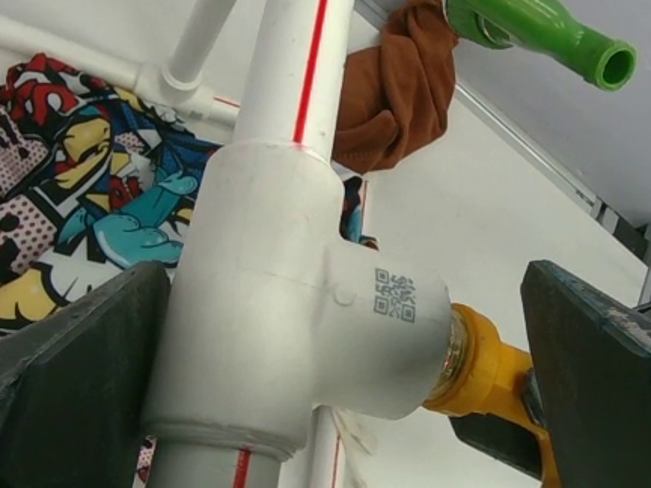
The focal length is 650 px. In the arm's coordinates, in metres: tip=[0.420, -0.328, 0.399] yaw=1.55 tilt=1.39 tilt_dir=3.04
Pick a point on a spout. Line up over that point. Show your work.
Spout: at (504, 14)
Spot straight below the gripper: (346, 269)
Offset right in the image ~ 0.074 m
Offset up in the image ~ 0.121 m
Image right, in the arm's axes = (cos(yaw), sin(yaw)) = (cos(1.55), sin(1.55)) = (0.021, 1.000)
Image up, in the arm's axes = (-sin(yaw), cos(yaw)) = (-1.000, 0.021)
Move = offset right * image right + offset up * image up = 0.074 * (0.021, 1.000) + 0.121 * (-1.000, 0.021) = (-0.119, 0.077) m
Goal = tip + move = (0.420, -0.328) + (-0.119, 0.077) = (0.301, -0.251) m
Distance to move = sqrt((-0.119)**2 + 0.077**2) = 0.142 m
Lined up already (within 0.02 m)? 0.142 >= 0.02, so no
